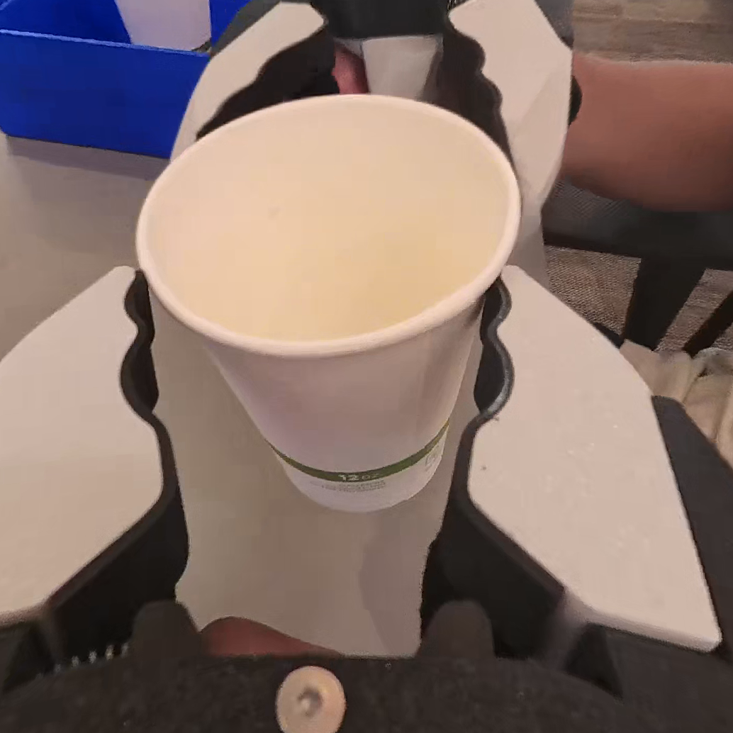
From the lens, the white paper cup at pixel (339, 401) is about 12.3 cm away.
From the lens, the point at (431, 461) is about 18.1 cm away.
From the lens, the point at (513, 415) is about 8.7 cm away.
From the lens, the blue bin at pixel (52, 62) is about 36.9 cm away.
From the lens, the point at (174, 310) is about 11.1 cm away.
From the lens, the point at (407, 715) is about 5.2 cm away.
